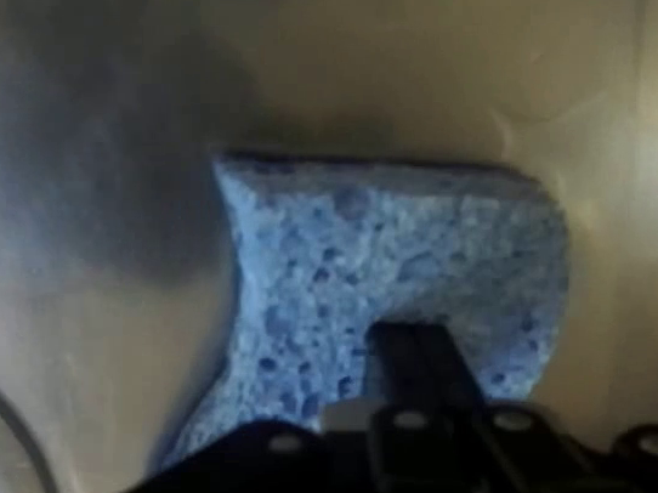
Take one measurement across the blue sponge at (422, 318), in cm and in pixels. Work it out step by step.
True span: about 6.5 cm
Endpoints: (236, 309), (558, 325)
Apparent span = sqrt((558 - 236)^2 + (325 - 309)^2) = 322 px
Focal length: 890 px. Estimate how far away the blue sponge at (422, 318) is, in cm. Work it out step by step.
Depth = focal length * true span / apparent span = 890 * 6.5 / 322 = 18.0 cm
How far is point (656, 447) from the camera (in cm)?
11.9
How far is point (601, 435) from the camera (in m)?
0.211
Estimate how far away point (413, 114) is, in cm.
16.7
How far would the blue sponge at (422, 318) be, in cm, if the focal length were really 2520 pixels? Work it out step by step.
Depth = focal length * true span / apparent span = 2520 * 6.5 / 322 = 50.9 cm
